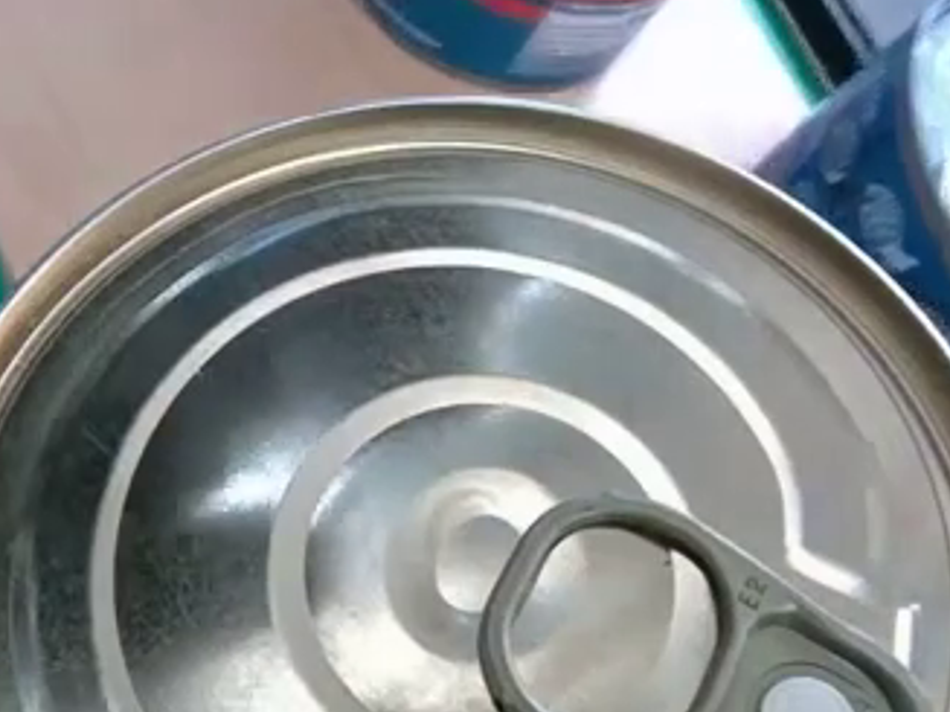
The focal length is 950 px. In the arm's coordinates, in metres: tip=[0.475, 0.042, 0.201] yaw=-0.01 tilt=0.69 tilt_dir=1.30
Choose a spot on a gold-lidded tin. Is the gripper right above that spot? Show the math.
Gold-lidded tin: at (483, 585)
Going straight down, the gripper lands at: (453, 661)
Offset right in the picture ≈ -0.006 m, after correcting for the viewing angle (in raw pixels, the point is right of the landing spot)
Offset up in the picture ≈ 0.002 m
Picture right, in the arm's axes = (cos(yaw), sin(yaw)) = (cos(-0.01), sin(-0.01)) = (1.000, -0.010)
Picture up, in the arm's axes = (-sin(yaw), cos(yaw)) = (0.010, 1.000)
Move = offset right × picture right + offset up × picture up = -0.006 × (1.000, -0.010) + 0.002 × (0.010, 1.000) = (-0.006, 0.002) m
Goal = tip + move = (0.475, 0.042) + (-0.006, 0.002) = (0.469, 0.044) m
Length of the move = √((-0.006)² + 0.002²) = 0.006 m
Lined up (within 0.02 m)? 0.006 < 0.02, so yes
